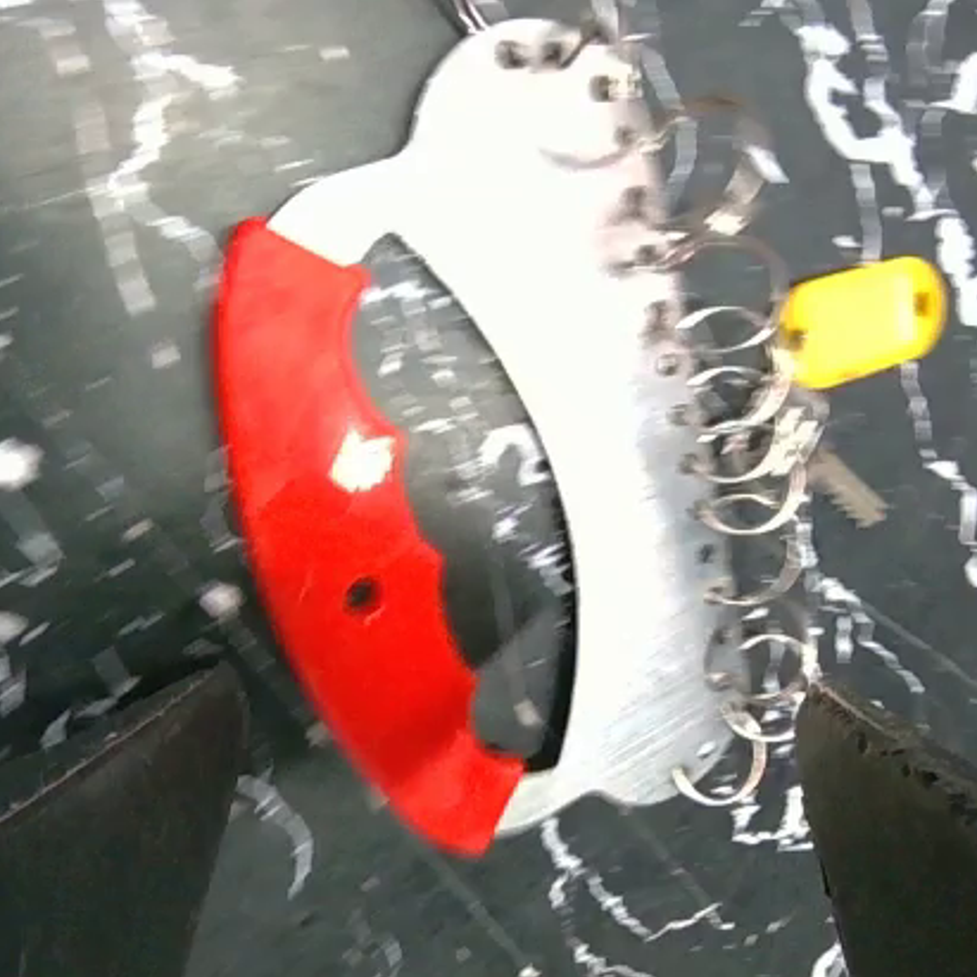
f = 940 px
Q1. Pushing the small silvery key near 845,490 from its left side in the image, would it travel toward the middle or the edge of the photo?
A1. the edge

Q2. In image coordinates where y increases downward, which object has the smaller y value: the yellow tag near 864,319 or the small silvery key near 845,490?
A2. the yellow tag

